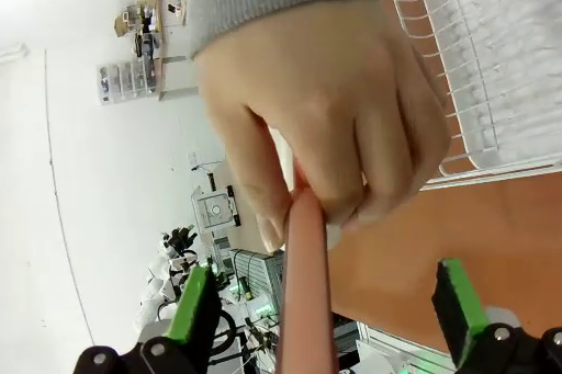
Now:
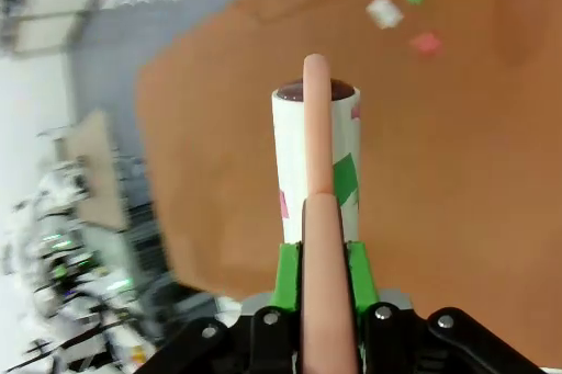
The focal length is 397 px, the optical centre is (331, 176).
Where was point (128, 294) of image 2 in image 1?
[270, 319]
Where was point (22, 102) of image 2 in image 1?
[173, 139]
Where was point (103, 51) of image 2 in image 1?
hidden
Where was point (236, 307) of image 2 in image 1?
[372, 333]
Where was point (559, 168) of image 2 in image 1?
out of view
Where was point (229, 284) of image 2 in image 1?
[362, 307]
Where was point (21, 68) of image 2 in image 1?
[169, 107]
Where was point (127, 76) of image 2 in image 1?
hidden
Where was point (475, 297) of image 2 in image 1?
out of view
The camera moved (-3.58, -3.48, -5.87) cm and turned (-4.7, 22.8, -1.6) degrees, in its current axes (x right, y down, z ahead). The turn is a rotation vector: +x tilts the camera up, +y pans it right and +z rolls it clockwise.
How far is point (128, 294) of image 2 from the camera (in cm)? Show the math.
Same point in image 1: (270, 319)
Lens distortion: too large to triangulate
Depth ≈ 177.1 cm
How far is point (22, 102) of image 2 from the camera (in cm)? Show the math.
Same point in image 1: (173, 139)
Lens distortion: too large to triangulate
Depth ≈ 419.9 cm
